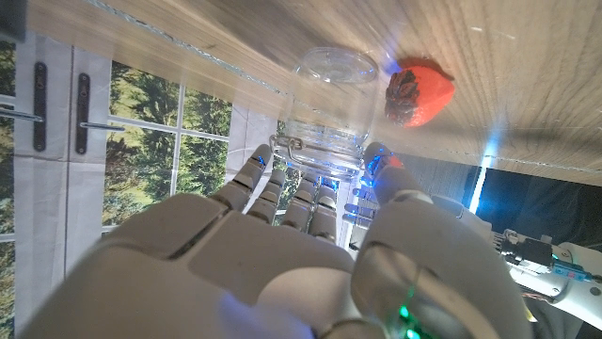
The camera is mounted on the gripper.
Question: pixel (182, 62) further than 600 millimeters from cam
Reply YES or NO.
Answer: NO

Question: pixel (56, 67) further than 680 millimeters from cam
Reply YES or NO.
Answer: NO

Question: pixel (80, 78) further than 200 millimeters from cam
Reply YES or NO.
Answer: YES

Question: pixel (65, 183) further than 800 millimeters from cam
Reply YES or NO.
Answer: NO

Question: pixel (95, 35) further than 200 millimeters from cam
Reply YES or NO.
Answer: YES

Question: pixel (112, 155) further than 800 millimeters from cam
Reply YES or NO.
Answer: NO

